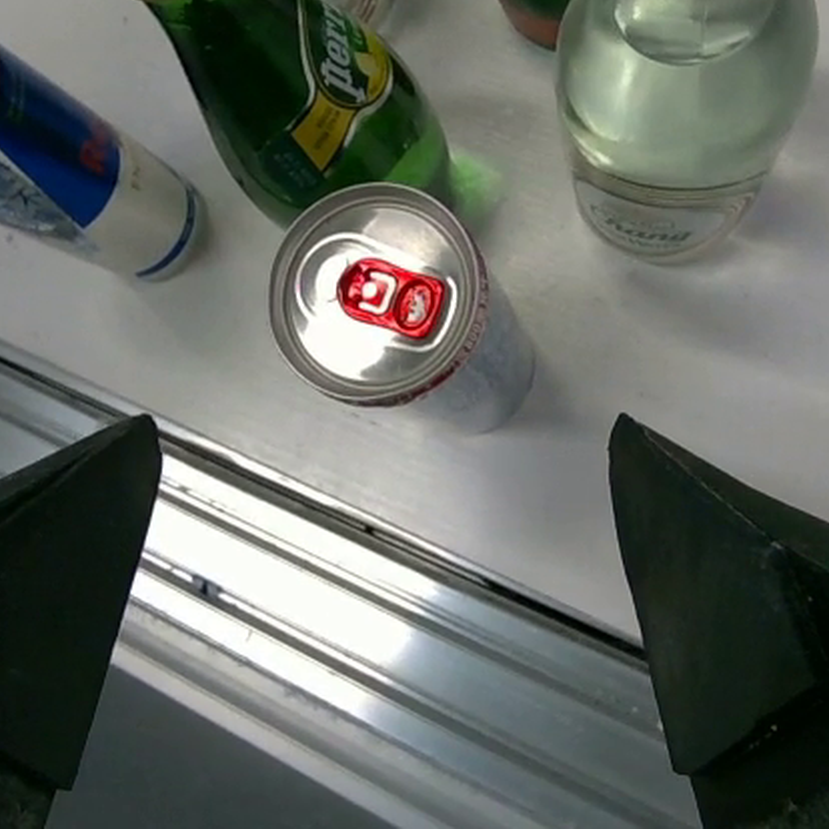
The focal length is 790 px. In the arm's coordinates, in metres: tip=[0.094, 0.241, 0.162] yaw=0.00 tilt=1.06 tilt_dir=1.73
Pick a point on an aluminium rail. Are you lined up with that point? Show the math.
Aluminium rail: at (353, 609)
Where the gripper would land, going straight down: (512, 460)
Gap right in the picture ~ -0.062 m
Gap up in the picture ~ -0.057 m
Picture right, in the arm's axes = (cos(yaw), sin(yaw)) = (cos(0.00), sin(0.00)) = (1.000, 0.000)
Picture up, in the arm's axes = (-sin(yaw), cos(yaw)) = (0.000, 1.000)
Move = gap right * picture right + gap up * picture up = -0.062 * (1.000, 0.000) + (-0.057) * (0.000, 1.000) = (-0.062, -0.057) m
New position = tip + move = (0.094, 0.241) + (-0.062, -0.057) = (0.032, 0.184) m
Distance to move = sqrt((-0.062)**2 + (-0.057)**2) = 0.084 m
Lined up (within 0.02 m)? 0.084 >= 0.02, so no
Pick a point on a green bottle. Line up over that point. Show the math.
Green bottle: at (283, 59)
Where the gripper would land, going straight down: (512, 460)
Gap right in the picture ~ -0.034 m
Gap up in the picture ~ 0.095 m
Picture right, in the arm's axes = (cos(yaw), sin(yaw)) = (cos(0.00), sin(0.00)) = (1.000, 0.000)
Picture up, in the arm's axes = (-sin(yaw), cos(yaw)) = (0.000, 1.000)
Move = gap right * picture right + gap up * picture up = -0.034 * (1.000, 0.000) + 0.095 * (0.000, 1.000) = (-0.034, 0.095) m
New position = tip + move = (0.094, 0.241) + (-0.034, 0.095) = (0.060, 0.336) m
Distance to move = sqrt((-0.034)**2 + 0.095**2) = 0.101 m
Already lined up (within 0.02 m)? 0.101 >= 0.02, so no
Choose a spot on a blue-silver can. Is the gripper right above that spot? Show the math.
Blue-silver can: at (13, 139)
Where the gripper would land, going straight down: (512, 460)
Gap right in the picture ~ -0.132 m
Gap up in the picture ~ 0.093 m
Picture right, in the arm's axes = (cos(yaw), sin(yaw)) = (cos(0.00), sin(0.00)) = (1.000, 0.000)
Picture up, in the arm's axes = (-sin(yaw), cos(yaw)) = (0.000, 1.000)
Move = gap right * picture right + gap up * picture up = -0.132 * (1.000, 0.000) + 0.093 * (0.000, 1.000) = (-0.132, 0.093) m
New position = tip + move = (0.094, 0.241) + (-0.132, 0.093) = (-0.038, 0.334) m
Distance to move = sqrt((-0.132)**2 + 0.093**2) = 0.161 m
Lined up (within 0.02 m)? 0.161 >= 0.02, so no
